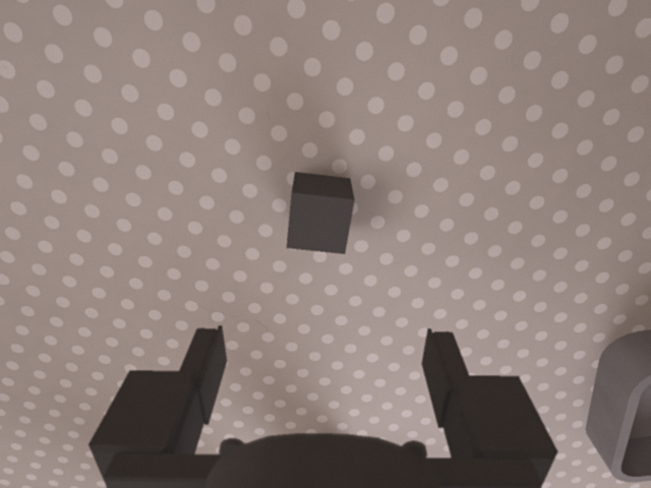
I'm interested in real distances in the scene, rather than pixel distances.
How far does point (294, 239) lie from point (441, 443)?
24.5cm

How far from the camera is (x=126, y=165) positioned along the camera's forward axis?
0.229 metres

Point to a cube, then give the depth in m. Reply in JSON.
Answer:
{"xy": [319, 212], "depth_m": 0.209}

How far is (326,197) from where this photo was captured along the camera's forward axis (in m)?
0.205

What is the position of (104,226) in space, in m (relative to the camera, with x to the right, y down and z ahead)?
(-0.132, -0.011, 0.247)

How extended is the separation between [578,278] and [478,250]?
72 millimetres

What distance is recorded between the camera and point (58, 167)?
9.00 inches

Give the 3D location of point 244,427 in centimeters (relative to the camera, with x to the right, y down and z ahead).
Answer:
(-6.6, 14.9, 33.5)

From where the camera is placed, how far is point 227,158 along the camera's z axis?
0.228 metres

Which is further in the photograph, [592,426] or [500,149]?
[592,426]

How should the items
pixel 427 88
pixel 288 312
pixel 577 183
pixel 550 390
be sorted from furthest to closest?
1. pixel 550 390
2. pixel 288 312
3. pixel 577 183
4. pixel 427 88

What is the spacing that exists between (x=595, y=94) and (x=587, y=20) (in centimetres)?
3.6

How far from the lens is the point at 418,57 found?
20.4cm

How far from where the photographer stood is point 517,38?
0.201m

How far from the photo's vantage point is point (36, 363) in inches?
11.76

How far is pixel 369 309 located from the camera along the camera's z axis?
11.00 inches

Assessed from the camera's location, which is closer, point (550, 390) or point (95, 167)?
point (95, 167)

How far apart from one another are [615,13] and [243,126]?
0.622ft
